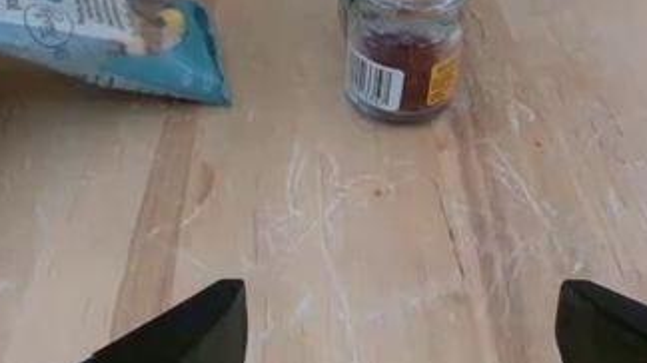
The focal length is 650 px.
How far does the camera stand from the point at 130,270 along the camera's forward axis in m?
0.198

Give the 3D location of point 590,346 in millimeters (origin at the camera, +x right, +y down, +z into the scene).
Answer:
(38, 24, 92)

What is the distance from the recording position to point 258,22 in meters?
0.295

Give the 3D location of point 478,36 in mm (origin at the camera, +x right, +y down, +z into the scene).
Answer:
(68, -64, 286)

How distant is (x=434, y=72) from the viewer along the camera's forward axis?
0.227 meters

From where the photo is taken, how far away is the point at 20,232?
20.9cm

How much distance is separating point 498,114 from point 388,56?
55mm

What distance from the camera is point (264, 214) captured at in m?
0.214

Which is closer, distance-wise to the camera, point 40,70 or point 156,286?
point 156,286

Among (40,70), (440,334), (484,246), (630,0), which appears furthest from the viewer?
(630,0)

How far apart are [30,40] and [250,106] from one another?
0.081m

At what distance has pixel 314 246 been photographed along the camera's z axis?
0.672 ft

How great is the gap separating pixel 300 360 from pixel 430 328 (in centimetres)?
3.8

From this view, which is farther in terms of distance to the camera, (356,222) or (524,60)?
(524,60)

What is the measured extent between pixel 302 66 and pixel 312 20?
0.035 meters

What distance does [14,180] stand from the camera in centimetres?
22.5

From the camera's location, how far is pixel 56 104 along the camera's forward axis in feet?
0.834

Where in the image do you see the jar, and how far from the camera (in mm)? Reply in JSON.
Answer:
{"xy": [400, 26], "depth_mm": 215}
